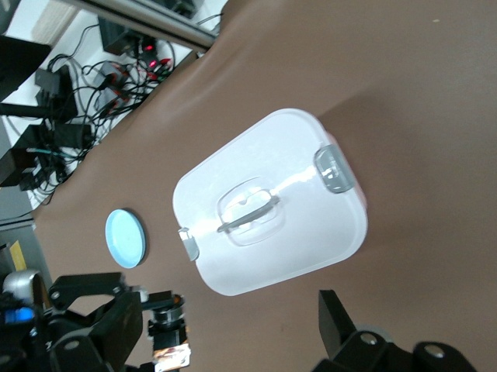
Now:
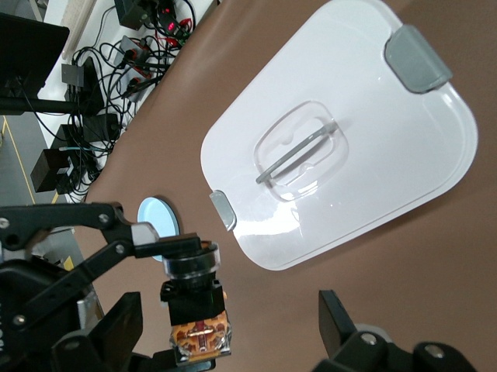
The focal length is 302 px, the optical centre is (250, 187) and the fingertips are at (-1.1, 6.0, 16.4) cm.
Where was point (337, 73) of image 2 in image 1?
[282, 163]
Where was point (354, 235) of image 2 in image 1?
[285, 278]
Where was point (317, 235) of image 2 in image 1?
[259, 274]
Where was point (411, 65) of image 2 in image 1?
[330, 174]
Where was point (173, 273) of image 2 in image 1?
[156, 319]
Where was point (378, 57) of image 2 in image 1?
[309, 161]
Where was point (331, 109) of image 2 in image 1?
[276, 187]
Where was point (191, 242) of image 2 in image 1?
[168, 301]
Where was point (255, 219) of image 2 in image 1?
[214, 255]
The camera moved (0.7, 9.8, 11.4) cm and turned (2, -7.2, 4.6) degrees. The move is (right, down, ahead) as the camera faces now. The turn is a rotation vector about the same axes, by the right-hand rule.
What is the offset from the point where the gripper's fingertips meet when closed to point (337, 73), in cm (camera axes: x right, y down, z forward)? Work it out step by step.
Match in image 1: (282, 163)
Lens distortion: small
Without the rotation = (282, 163) rotated by (-2, 7.2, -4.6) degrees = (319, 169)
Shift in y = 169 - 73 = 96 px
Pixels from centre = 169 - 187 = -18 px
Depth = (focal length * move down - pixels from centre * move ahead) / shift = (302 * 9.8 - (-18) * 11.4) / 96 = (2959.6 - (-205.2)) / 96 = 3164.8 / 96 = 33.0 cm
Right of the camera ≈ 9.6 cm
Down from the camera ≈ -12.6 cm
Offset = (right, down, depth) - fingertips = (9.6, -12.6, 33.0) - (-1.1, 6.0, 16.4) = (10.7, -18.6, 16.6) cm
Between the fingers? no
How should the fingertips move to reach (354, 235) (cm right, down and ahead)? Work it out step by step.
Match in image 1: (285, 278)
Lens distortion: small
Without the rotation = (285, 278) rotated by (-2, 7.2, -4.6) degrees = (333, 287)
Shift in y = 287 - 235 = 52 px
Pixels from centre = 287 - 187 = 100 px
Depth = (focal length * move down - pixels from centre * move ahead) / shift = (302 * 9.8 - 100 * 11.4) / 52 = (2959.6 - 1140) / 52 = 1819.6 / 52 = 35.0 cm
Right of the camera = (x - centre x) * depth / focal length = (354 - 250) * 35.0 / 302 = 12.1 cm
Down from the camera = (y - centre y) * depth / focal length = (235 - 187) * 35.0 / 302 = 5.6 cm
Offset = (right, down, depth) - fingertips = (12.1, 5.6, 35.0) - (-1.1, 6.0, 16.4) = (13.2, -0.4, 18.6) cm
Between the fingers? no
